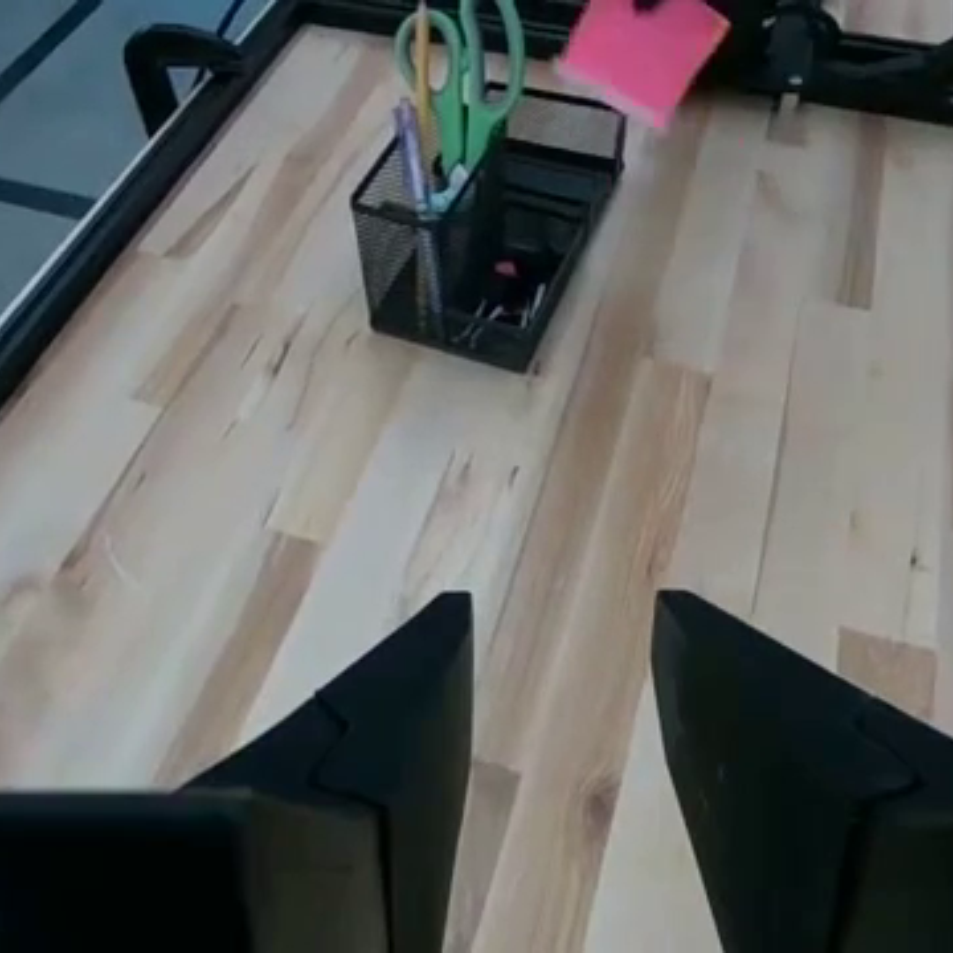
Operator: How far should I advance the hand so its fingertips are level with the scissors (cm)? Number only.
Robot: 42.5
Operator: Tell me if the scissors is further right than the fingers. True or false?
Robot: false
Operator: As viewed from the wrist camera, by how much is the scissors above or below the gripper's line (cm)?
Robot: 8.5 up
